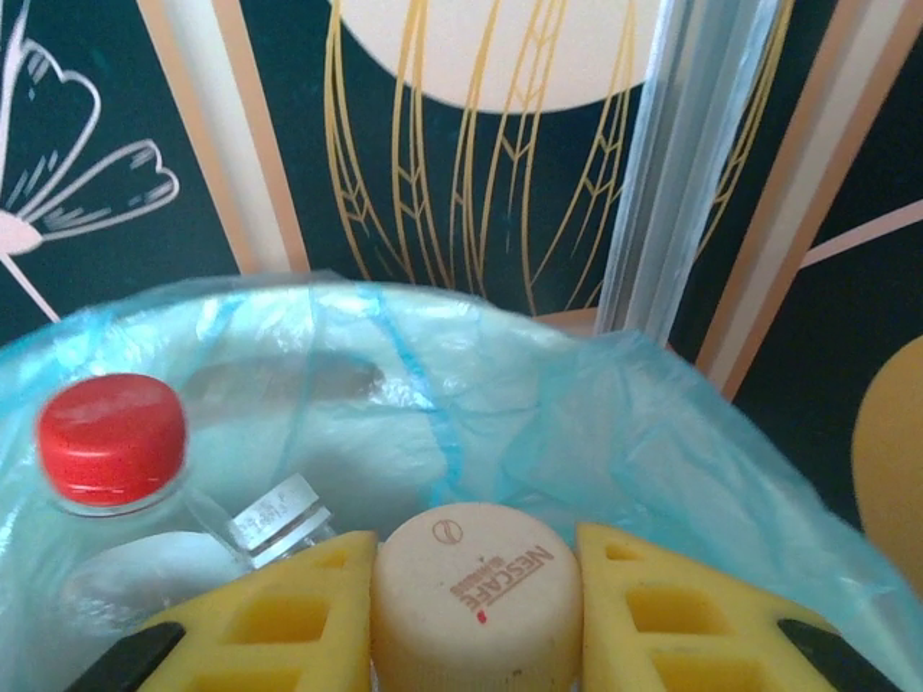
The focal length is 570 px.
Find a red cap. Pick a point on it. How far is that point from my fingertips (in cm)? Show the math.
Where the fingertips would meet: pixel (473, 562), depth ≈ 9.3 cm
Red cap: pixel (110, 431), depth ≈ 12.2 cm
Forward = object depth - fingertip depth = 12.2 - 9.3 = 2.9 cm
Right of the fingertips ≈ -7.8 cm
Down from the fingertips ≈ -1.7 cm
Distance = √(forward² + right² + down²) = √(2.9² + (-7.8)² + (-1.7)²) = 8.5 cm
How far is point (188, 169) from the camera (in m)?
0.304
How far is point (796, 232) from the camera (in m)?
0.285
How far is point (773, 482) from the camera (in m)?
0.129
